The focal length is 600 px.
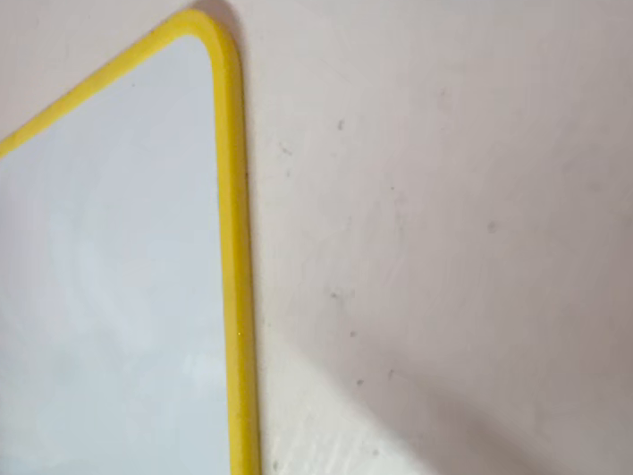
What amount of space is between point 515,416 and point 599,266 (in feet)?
0.087

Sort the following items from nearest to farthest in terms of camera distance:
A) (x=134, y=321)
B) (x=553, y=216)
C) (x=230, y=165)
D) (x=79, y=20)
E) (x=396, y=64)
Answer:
(x=553, y=216), (x=396, y=64), (x=230, y=165), (x=134, y=321), (x=79, y=20)

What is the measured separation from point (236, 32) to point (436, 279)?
0.260 feet

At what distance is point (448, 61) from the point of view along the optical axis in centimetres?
10.7

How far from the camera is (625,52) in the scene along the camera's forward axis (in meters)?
0.088

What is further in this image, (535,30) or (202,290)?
(202,290)

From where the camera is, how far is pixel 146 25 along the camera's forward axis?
180mm

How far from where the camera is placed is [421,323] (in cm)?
11.1

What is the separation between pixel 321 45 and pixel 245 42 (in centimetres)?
2.7

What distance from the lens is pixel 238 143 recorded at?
0.479 ft

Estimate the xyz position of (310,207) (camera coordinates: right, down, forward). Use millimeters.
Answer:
(-2, -6, 130)

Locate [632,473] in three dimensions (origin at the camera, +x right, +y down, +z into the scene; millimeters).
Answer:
(45, 32, 86)

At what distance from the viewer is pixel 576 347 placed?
0.301ft

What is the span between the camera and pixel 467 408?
0.342 feet

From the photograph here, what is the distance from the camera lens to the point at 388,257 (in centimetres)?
11.6

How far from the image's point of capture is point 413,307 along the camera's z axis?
0.112 meters

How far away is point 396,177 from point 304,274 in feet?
0.099

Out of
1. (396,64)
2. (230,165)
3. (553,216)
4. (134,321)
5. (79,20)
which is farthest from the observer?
(79,20)

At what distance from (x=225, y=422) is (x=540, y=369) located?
82 mm

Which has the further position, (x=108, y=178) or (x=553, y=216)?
(x=108, y=178)

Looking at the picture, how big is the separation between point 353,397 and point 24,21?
215 millimetres

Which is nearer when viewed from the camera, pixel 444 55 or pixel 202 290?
pixel 444 55

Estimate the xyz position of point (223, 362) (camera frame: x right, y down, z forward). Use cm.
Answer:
(-2.4, 3.0, 14.9)
